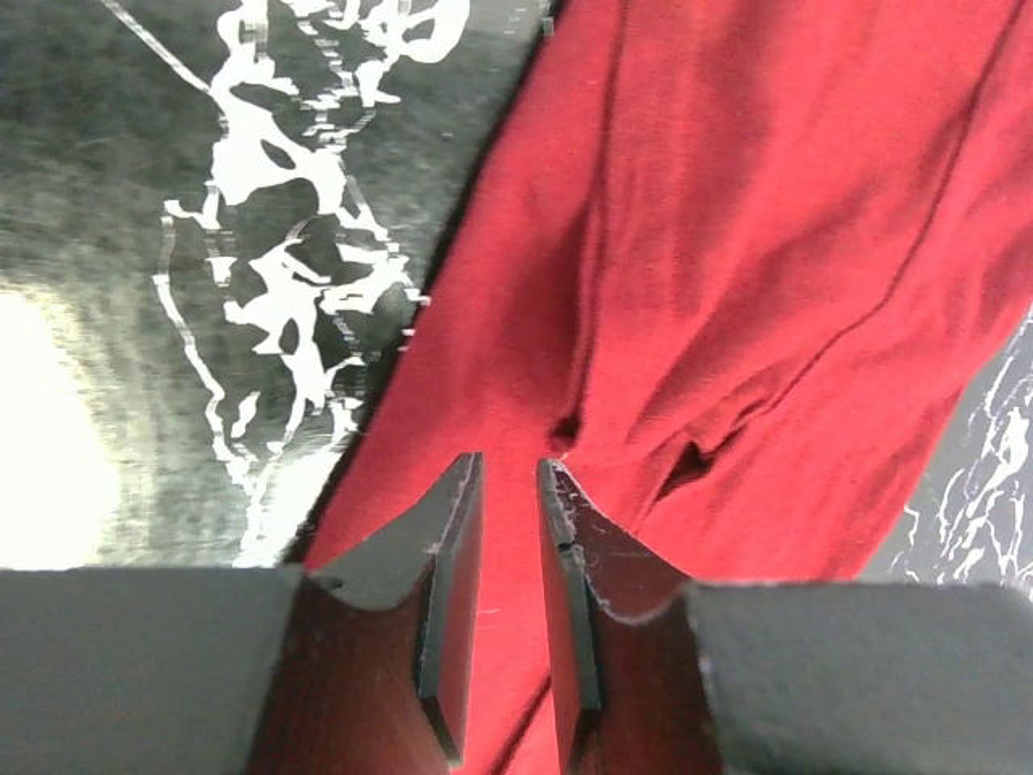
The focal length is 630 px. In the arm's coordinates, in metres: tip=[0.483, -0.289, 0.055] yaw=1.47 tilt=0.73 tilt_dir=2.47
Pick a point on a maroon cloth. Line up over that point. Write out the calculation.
Maroon cloth: pixel (736, 267)
Where the gripper would land: (462, 434)
Offset right in the picture: about 0.090 m
Offset up in the picture: about 0.045 m
Picture right, in the arm's axes = (cos(yaw), sin(yaw)) = (cos(1.47), sin(1.47)) = (0.101, 0.995)
Picture up, in the arm's axes = (-sin(yaw), cos(yaw)) = (-0.995, 0.101)
Move = offset right * picture right + offset up * picture up = 0.090 * (0.101, 0.995) + 0.045 * (-0.995, 0.101) = (-0.036, 0.094) m
Target = tip + move = (0.483, -0.289) + (-0.036, 0.094) = (0.447, -0.195) m
Distance to move = sqrt((-0.036)^2 + 0.094^2) = 0.101 m
Lined up to begin with (within 0.02 m)? 0.101 >= 0.02, so no
